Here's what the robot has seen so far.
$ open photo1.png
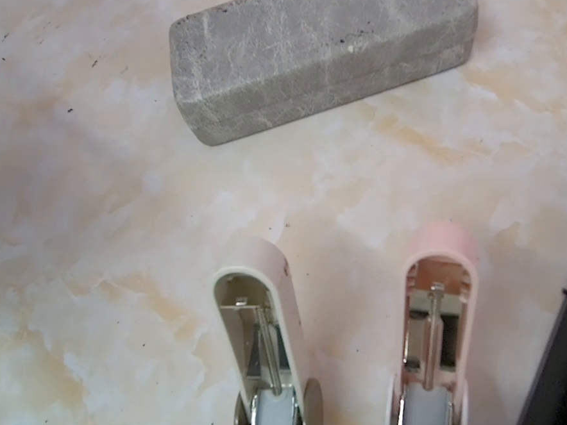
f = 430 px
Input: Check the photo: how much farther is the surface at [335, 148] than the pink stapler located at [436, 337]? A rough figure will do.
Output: approximately 10 centimetres
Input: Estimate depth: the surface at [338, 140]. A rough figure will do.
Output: approximately 23 centimetres
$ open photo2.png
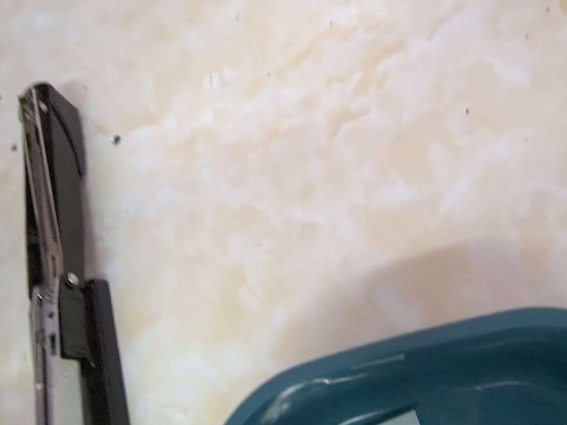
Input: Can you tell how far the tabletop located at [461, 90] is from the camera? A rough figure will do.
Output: approximately 23 centimetres
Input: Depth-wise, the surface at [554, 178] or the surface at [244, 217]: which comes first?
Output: the surface at [554, 178]
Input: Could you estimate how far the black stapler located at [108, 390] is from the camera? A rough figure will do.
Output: approximately 24 centimetres
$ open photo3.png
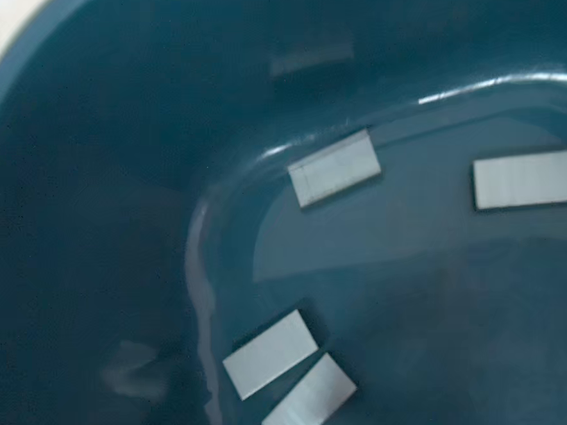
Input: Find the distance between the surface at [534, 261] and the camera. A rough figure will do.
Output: approximately 11 centimetres
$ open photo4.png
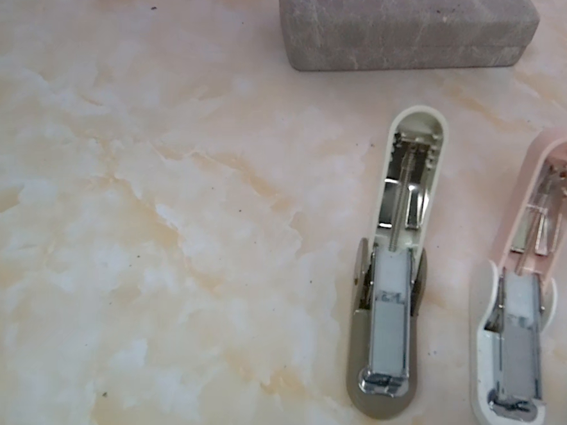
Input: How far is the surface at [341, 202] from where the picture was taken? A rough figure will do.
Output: approximately 22 centimetres
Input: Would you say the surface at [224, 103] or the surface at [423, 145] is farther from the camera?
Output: the surface at [224, 103]
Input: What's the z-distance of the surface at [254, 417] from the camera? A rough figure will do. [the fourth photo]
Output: approximately 16 centimetres
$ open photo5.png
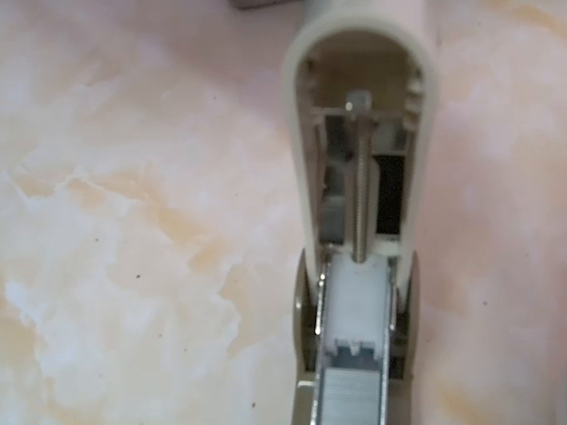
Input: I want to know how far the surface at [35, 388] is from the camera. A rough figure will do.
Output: approximately 12 centimetres
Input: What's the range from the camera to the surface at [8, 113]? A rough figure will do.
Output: approximately 17 centimetres
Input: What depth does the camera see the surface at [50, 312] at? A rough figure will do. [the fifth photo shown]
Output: approximately 13 centimetres
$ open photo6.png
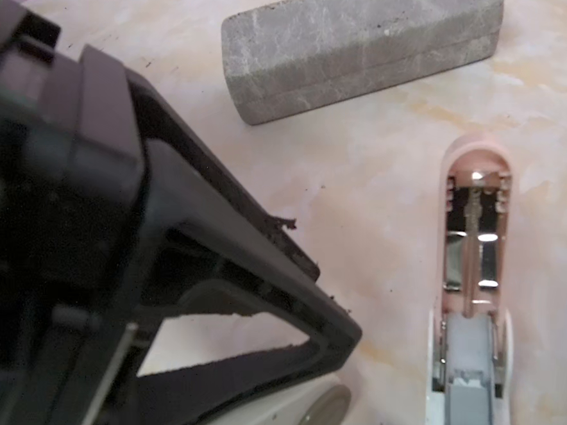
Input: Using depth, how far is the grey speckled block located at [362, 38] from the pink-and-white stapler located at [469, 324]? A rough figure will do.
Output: approximately 16 centimetres
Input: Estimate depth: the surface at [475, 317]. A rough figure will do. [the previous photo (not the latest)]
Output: approximately 11 centimetres
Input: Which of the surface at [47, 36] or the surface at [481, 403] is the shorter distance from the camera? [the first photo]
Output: the surface at [481, 403]
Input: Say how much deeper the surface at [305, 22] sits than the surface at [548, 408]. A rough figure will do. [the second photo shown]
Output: approximately 13 centimetres
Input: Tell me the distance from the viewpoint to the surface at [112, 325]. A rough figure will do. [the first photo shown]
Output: approximately 21 centimetres
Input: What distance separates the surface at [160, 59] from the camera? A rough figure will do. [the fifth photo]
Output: approximately 17 centimetres
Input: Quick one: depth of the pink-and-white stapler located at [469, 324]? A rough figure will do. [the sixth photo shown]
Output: approximately 14 centimetres
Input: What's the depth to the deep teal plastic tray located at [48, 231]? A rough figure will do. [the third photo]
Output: approximately 10 centimetres
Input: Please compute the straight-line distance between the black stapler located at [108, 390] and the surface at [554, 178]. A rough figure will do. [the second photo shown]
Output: approximately 25 centimetres
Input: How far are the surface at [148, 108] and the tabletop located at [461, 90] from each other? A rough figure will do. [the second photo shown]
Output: approximately 21 centimetres
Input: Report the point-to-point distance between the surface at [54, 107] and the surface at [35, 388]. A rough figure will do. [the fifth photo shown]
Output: approximately 9 centimetres
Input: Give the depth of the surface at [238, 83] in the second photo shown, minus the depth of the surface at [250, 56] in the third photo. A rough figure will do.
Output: 20 centimetres
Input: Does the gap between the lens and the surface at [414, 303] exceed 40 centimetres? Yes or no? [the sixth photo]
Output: no
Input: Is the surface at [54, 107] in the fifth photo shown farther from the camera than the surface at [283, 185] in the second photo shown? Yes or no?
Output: no
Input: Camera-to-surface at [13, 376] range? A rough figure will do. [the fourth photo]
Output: approximately 17 centimetres
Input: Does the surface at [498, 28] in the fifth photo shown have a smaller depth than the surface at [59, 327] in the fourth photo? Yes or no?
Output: yes
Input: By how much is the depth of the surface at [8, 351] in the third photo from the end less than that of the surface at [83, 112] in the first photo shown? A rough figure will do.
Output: 12 centimetres
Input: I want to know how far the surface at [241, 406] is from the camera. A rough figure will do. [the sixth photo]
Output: approximately 11 centimetres
